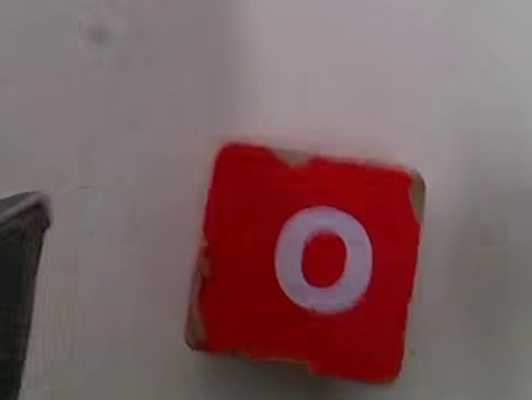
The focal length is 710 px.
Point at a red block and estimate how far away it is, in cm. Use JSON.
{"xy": [307, 266], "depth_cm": 9.8}
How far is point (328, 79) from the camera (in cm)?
11.3
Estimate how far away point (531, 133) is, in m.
0.11
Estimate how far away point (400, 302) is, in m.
0.10
